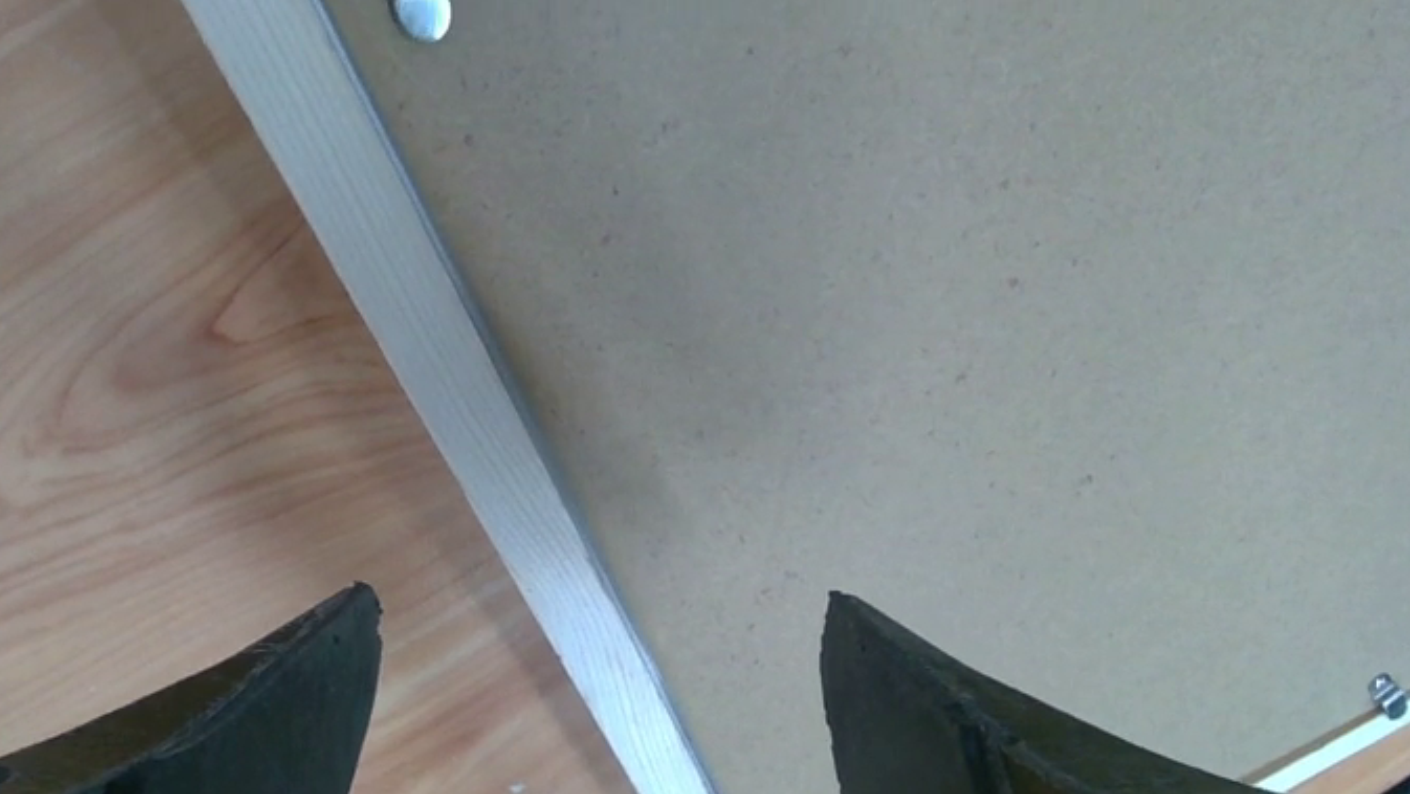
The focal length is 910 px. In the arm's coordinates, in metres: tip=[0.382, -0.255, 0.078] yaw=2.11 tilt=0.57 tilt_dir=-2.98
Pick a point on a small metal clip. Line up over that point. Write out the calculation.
Small metal clip: at (1388, 694)
Spot straight below the gripper: (554, 525)
Gap right in the picture ≈ 0.285 m
Gap up in the picture ≈ -0.091 m
Picture right, in the arm's axes = (cos(yaw), sin(yaw)) = (cos(2.11), sin(2.11)) = (-0.513, 0.858)
Picture up, in the arm's axes = (-sin(yaw), cos(yaw)) = (-0.858, -0.513)
Move = gap right · picture right + gap up · picture up = 0.285 · (-0.513, 0.858) + (-0.091) · (-0.858, -0.513) = (-0.068, 0.291) m
Target = tip + move = (0.382, -0.255) + (-0.068, 0.291) = (0.314, 0.036) m
Distance to move = √((-0.068)² + 0.291²) = 0.299 m
Lined up before the move (within 0.02 m)? 0.299 ≥ 0.02, so no
